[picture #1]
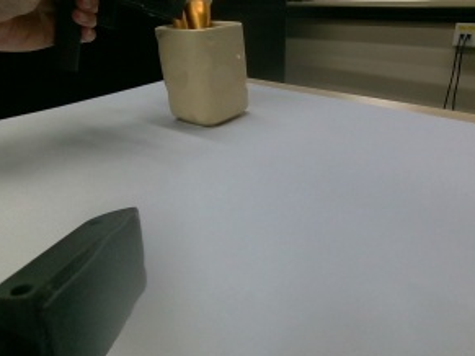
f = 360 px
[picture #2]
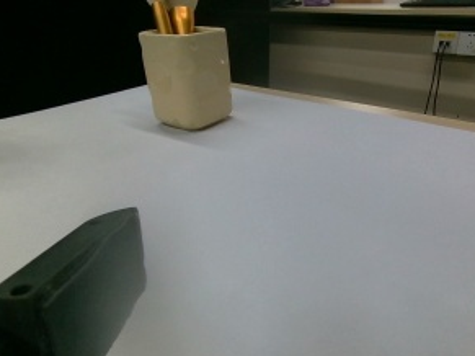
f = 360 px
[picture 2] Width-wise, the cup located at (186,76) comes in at 4 inches.
